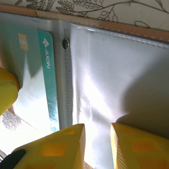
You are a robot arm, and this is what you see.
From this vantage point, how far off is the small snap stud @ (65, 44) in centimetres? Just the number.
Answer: 9.1
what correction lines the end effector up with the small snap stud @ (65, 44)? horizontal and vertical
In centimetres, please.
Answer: 1.9 left / 4.6 up
